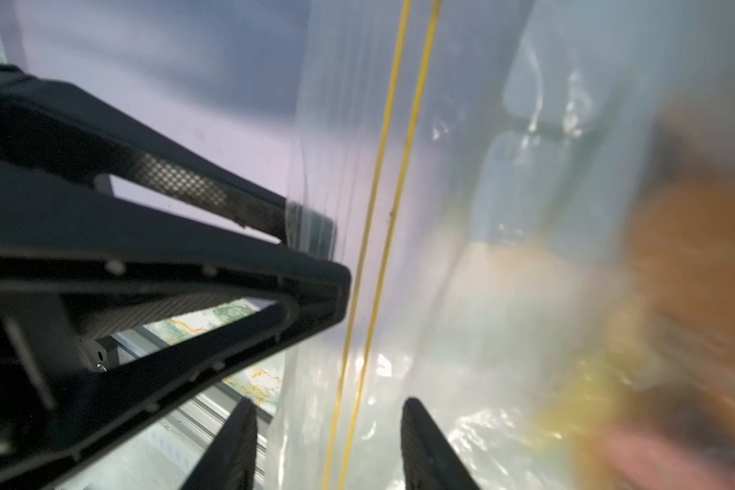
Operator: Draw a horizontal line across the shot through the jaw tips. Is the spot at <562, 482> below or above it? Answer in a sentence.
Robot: The spot at <562, 482> appears below the jaw tips in the shot.
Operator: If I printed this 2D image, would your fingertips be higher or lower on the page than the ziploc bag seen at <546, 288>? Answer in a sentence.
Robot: In the 2D image, the fingertips appear lower than the ziploc bag seen at <546, 288>.
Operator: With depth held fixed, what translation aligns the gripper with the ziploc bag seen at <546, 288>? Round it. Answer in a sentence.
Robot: Aiming the tool tip at the ziploc bag seen at <546, 288> without moving forward requires 0.08 m to the right and 0.01 m up.
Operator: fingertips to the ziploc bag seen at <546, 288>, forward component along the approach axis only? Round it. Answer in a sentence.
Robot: To be level with the ziploc bag seen at <546, 288>, the gripper must still advance 0.04 m.
